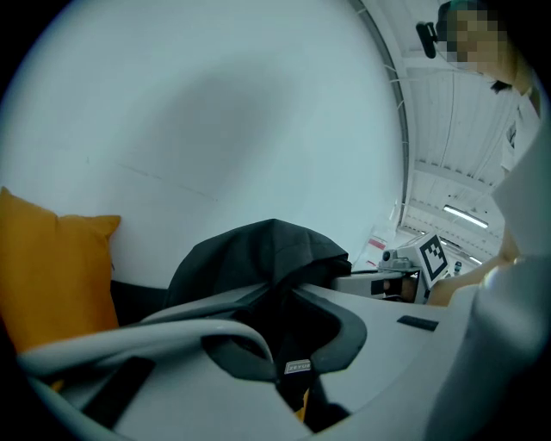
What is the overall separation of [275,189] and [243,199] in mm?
103

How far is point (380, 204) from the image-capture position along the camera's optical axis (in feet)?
4.02

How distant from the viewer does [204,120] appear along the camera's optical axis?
0.21m

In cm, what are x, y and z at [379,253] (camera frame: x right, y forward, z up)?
(106.2, 111.0, -35.0)

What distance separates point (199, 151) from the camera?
23.7 cm

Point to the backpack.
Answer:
[258,255]

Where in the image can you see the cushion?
[51, 276]

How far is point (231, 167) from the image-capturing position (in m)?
0.29

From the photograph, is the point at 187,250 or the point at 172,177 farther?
the point at 187,250

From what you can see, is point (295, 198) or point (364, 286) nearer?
point (364, 286)

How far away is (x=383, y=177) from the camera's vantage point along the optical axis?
39.50 inches

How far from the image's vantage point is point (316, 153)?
0.43 metres

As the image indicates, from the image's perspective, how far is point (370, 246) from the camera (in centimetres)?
121.0

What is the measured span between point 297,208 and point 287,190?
0.09 m

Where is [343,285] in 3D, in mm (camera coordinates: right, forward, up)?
(87, 147, -85)

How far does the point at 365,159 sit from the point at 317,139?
0.49m

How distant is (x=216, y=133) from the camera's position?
9.49 inches

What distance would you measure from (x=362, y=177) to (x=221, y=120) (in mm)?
823

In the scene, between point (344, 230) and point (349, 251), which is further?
point (349, 251)
